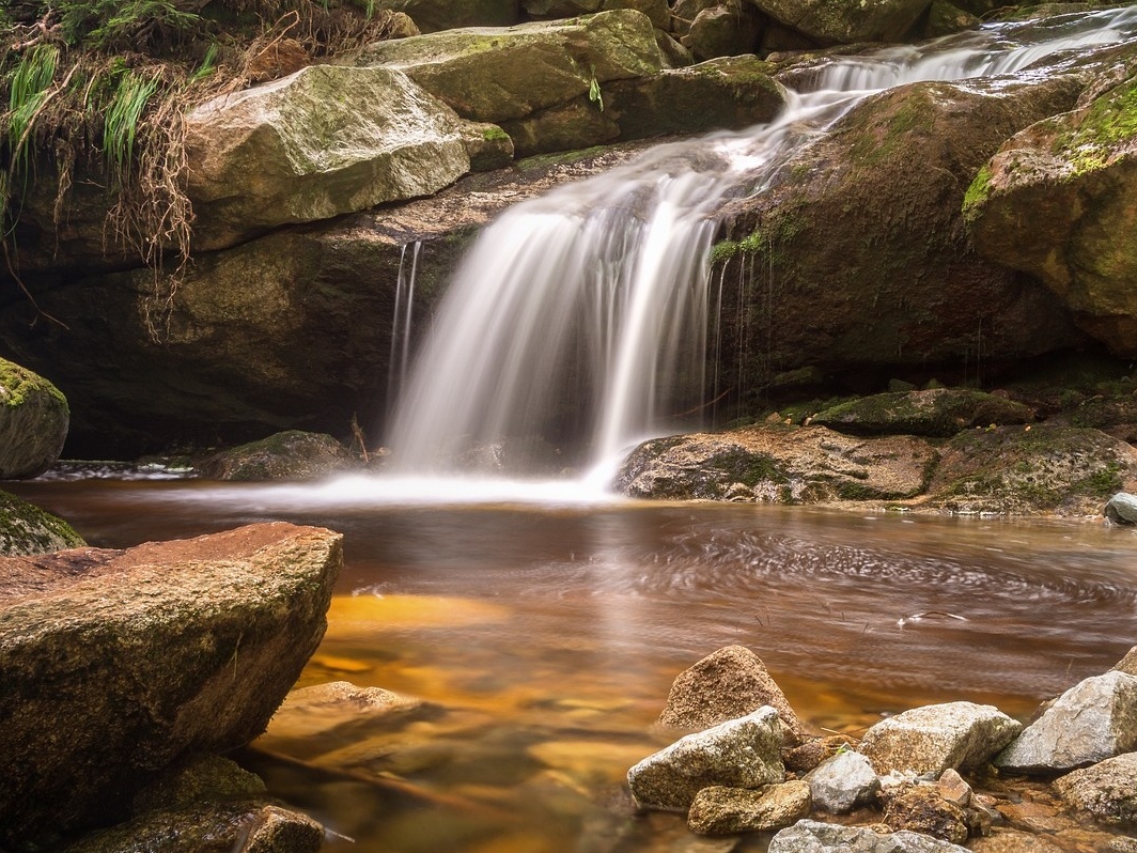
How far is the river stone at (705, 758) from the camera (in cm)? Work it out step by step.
Edges: (632, 794), (783, 737)
Actual size: about 37.3 cm
Size in pixels = sqrt((783 - 632)^2 + (794 - 737)^2) = 161 px
Focal length: about 1090 px
Distance from the camera = focal length * actual size / size in pixels = 1090 * 37.3 / 161 = 252.5 cm
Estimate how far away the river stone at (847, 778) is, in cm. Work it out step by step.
Edges: (811, 799), (876, 773)
Actual size: about 15.7 cm
Size in pixels = sqrt((876 - 811)^2 + (799 - 773)^2) = 70 px
Distance from the camera = focal length * actual size / size in pixels = 1090 * 15.7 / 70 = 244.5 cm
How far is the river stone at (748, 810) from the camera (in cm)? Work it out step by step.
Edges: (687, 812), (811, 803)
Actual size: about 27.3 cm
Size in pixels = sqrt((811 - 687)^2 + (812 - 803)^2) = 124 px
Distance from the camera = focal length * actual size / size in pixels = 1090 * 27.3 / 124 = 240.0 cm
